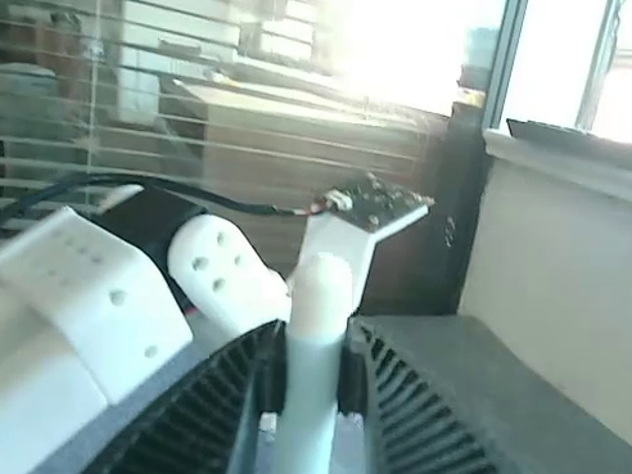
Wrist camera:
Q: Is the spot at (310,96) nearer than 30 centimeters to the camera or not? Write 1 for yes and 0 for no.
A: 0
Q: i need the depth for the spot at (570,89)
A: Maybe 83.9 centimeters.
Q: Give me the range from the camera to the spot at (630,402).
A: Approximately 59.2 centimeters.
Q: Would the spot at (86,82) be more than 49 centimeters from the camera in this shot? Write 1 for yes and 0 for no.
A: 1
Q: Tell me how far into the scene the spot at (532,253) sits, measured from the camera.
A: The spot at (532,253) sits about 72.5 centimeters away.
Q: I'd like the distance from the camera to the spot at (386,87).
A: The spot at (386,87) sits about 75.9 centimeters away.
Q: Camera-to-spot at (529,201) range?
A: The depth is 72.7 centimeters.
